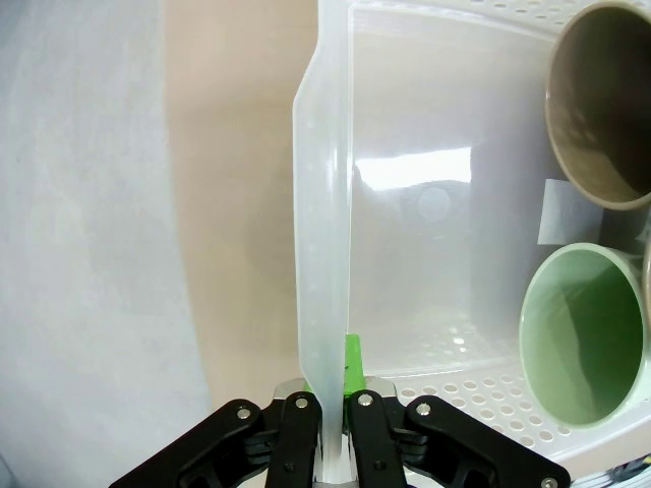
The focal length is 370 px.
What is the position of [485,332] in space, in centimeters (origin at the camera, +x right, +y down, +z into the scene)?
(10.5, 5.5, 22.1)

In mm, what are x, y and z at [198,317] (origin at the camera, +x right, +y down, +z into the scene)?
(-82, 44, 227)

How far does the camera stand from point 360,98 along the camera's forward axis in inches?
7.09

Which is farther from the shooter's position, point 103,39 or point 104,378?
point 104,378

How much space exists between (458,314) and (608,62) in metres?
0.179

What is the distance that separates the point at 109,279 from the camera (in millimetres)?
1213

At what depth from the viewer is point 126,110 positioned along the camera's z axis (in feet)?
3.347

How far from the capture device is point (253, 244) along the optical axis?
20.9 cm

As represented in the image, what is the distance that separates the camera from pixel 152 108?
101.6 cm

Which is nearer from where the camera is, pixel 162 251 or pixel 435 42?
pixel 435 42

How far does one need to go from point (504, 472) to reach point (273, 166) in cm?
17.5

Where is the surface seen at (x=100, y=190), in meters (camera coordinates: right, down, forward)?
(-0.785, -0.205, 1.111)

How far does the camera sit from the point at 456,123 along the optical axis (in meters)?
0.188

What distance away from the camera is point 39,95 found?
3.314ft

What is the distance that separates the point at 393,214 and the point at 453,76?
0.085 m

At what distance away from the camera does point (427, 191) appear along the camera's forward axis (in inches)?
7.79

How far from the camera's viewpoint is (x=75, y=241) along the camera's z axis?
3.863 feet

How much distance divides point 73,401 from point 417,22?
81.15 inches

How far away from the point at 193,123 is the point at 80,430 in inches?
84.05

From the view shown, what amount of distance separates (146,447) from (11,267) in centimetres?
108.5

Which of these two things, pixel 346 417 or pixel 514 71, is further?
pixel 514 71

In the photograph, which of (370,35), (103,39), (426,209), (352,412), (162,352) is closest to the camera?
(352,412)

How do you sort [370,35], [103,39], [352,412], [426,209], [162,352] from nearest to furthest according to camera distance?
[352,412], [370,35], [426,209], [103,39], [162,352]
